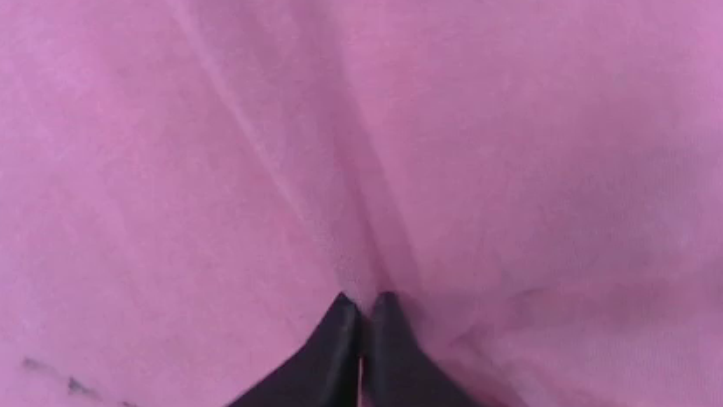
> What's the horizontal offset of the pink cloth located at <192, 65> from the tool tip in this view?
left: 3.9 centimeters
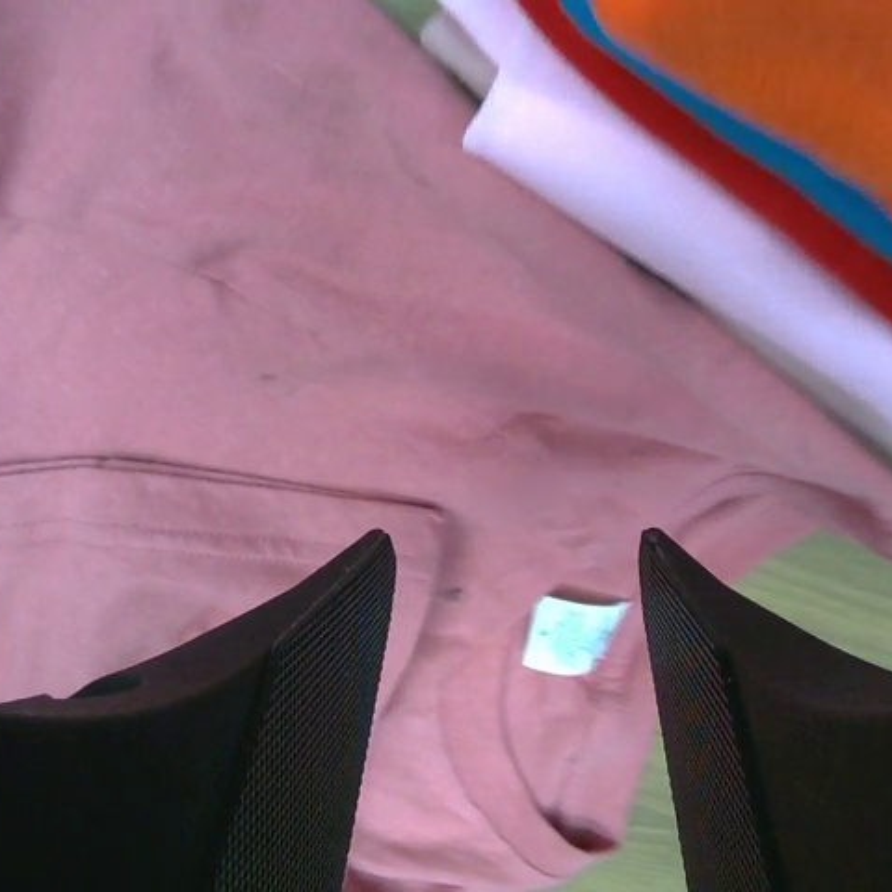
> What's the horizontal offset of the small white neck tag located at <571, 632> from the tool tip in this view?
right: 1.6 centimeters
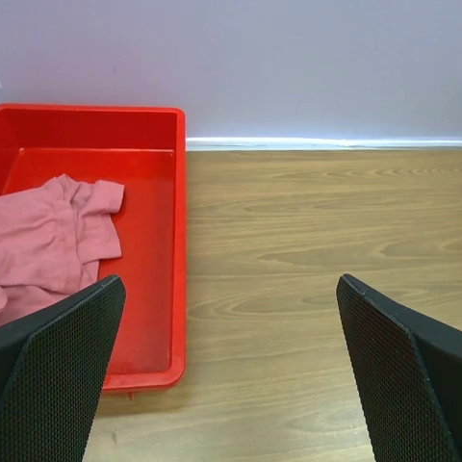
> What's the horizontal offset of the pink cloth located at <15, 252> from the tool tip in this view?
left: 25.8 centimeters
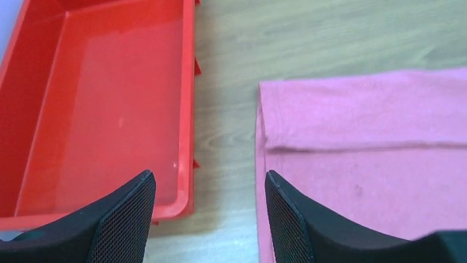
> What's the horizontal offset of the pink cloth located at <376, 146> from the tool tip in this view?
right: 18.8 centimeters
